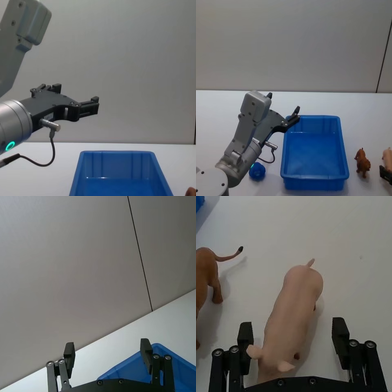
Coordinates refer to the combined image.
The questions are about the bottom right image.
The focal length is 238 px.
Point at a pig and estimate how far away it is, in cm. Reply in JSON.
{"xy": [290, 303], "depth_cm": 16.1}
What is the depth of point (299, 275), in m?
0.173
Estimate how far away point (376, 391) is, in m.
0.105
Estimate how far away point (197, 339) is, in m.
0.188
